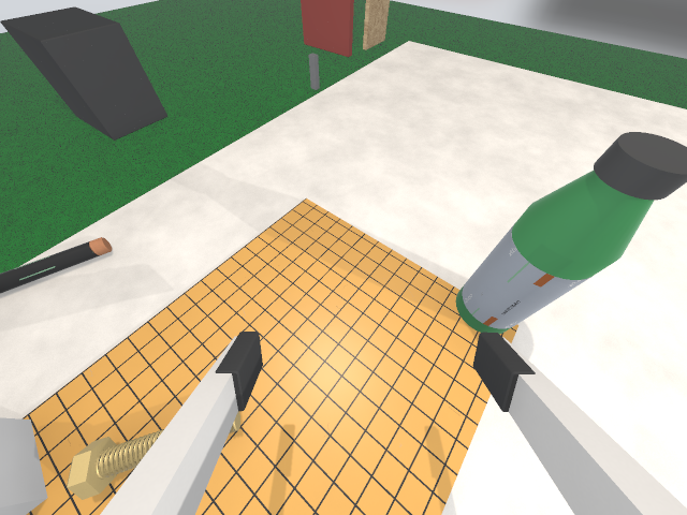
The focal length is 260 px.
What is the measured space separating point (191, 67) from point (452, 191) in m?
2.78

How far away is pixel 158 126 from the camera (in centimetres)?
165.4

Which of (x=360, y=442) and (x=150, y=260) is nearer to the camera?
(x=360, y=442)

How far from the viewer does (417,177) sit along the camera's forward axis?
0.34 metres

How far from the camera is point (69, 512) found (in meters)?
0.15

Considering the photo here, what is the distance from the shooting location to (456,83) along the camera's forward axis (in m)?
0.52

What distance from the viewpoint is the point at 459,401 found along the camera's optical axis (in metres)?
0.19

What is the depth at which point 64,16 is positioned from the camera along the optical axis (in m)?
1.37

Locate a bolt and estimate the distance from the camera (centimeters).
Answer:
(111, 461), 15.4 centimeters

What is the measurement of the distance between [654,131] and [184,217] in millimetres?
720

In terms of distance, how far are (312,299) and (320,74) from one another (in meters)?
2.47

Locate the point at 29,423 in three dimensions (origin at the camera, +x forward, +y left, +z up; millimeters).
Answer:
(179, 216, -114)

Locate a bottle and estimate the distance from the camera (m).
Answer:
(572, 232), 0.130 m

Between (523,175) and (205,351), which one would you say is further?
(523,175)

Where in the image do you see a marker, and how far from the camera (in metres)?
[53, 264], 0.242 metres

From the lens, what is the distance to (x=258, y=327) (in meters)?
0.22

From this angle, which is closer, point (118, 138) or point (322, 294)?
point (322, 294)

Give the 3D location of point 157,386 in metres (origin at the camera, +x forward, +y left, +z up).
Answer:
(0.195, 0.139, -0.097)

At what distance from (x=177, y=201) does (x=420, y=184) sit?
30.0cm

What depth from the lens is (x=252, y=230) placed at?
0.29 metres
